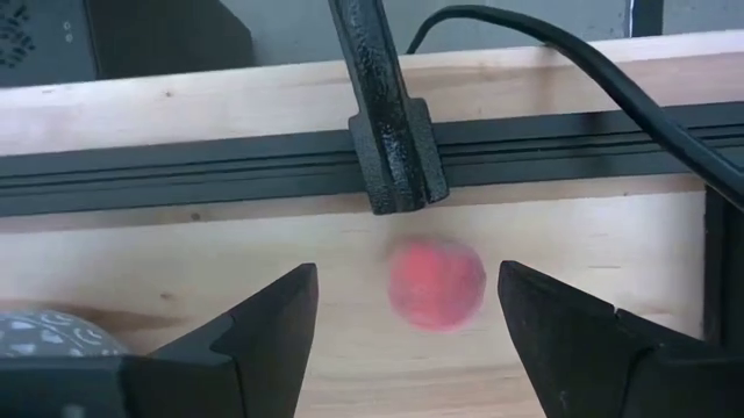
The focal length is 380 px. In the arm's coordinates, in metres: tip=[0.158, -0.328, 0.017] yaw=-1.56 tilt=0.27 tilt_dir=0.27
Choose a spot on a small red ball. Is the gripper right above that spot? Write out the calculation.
Small red ball: at (437, 272)
Going straight down, the gripper lands at: (408, 255)
Error right in the image ~ 0.011 m
Error up in the image ~ -0.005 m
Image right, in the arm's axes = (cos(yaw), sin(yaw)) = (cos(-1.56), sin(-1.56)) = (0.011, -1.000)
Image up, in the arm's axes = (-sin(yaw), cos(yaw)) = (1.000, 0.011)
Move = error right * image right + error up * image up = 0.011 * (0.011, -1.000) + (-0.005) * (1.000, 0.011) = (-0.005, -0.011) m
Goal = tip + move = (0.158, -0.328) + (-0.005, -0.011) = (0.153, -0.339) m
Distance to move = sqrt((-0.005)**2 + (-0.011)**2) = 0.012 m
Lined up (within 0.02 m)? 0.012 < 0.02, so yes
